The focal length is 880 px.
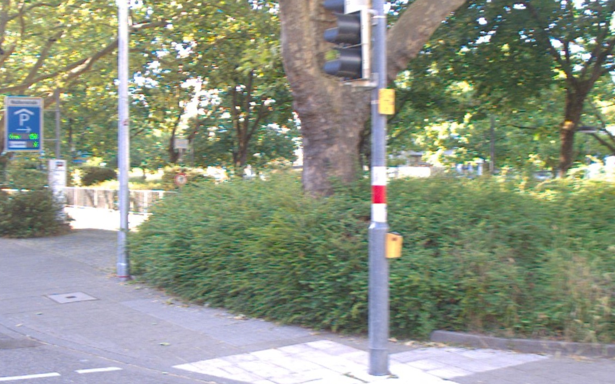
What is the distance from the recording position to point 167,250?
11508mm

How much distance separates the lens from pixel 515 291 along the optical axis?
841 cm

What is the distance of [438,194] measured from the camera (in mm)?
10229

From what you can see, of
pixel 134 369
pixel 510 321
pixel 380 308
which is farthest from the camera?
pixel 510 321

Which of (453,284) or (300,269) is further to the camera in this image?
(300,269)

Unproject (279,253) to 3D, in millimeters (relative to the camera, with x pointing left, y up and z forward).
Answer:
(302, -638, 9523)

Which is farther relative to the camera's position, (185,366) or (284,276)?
(284,276)

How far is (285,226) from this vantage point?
9.64m

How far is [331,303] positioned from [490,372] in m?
2.18

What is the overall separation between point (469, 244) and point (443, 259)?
0.47 m

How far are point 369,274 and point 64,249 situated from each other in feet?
38.5

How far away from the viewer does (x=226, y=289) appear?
1057 centimetres

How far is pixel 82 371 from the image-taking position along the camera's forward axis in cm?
758

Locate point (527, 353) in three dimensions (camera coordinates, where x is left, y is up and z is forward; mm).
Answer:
(-1975, -1386, 7953)

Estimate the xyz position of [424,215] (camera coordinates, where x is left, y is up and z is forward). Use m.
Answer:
(-1.27, -0.24, 9.50)

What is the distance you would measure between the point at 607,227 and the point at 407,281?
3.70 m

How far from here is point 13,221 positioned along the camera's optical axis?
2242 centimetres

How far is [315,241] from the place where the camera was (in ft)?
30.1

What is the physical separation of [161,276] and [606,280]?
605 centimetres

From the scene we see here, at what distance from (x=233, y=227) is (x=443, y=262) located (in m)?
3.04

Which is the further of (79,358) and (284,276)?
(284,276)

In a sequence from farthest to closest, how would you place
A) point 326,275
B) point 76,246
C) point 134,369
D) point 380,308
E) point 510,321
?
point 76,246, point 326,275, point 510,321, point 134,369, point 380,308

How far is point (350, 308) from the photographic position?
29.1 ft
